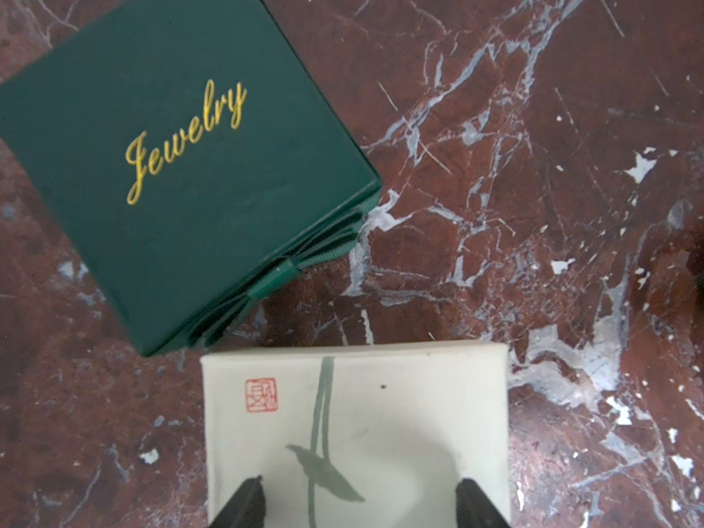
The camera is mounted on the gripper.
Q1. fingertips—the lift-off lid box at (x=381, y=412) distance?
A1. 22 millimeters.

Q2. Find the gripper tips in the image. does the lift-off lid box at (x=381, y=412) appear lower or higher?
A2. Higher.

